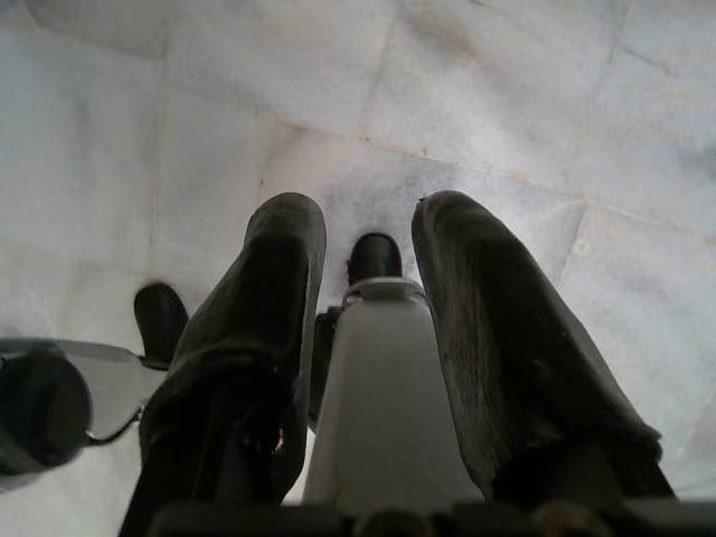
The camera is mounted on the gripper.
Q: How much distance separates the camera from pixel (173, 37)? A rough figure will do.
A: That's 598 mm.
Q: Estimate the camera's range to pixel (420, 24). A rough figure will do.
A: 586 mm from the camera.
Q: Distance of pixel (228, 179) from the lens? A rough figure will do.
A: Somewhere near 626 mm.
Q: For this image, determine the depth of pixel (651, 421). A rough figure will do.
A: Pixel (651, 421) sits about 668 mm away.
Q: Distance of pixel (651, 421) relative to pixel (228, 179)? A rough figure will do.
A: Just about 711 mm.
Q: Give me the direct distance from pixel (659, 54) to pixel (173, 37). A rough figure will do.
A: Around 639 mm.
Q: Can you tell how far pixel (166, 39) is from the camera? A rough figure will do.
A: 599 mm.
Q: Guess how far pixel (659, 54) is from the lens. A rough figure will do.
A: It's about 588 mm away.
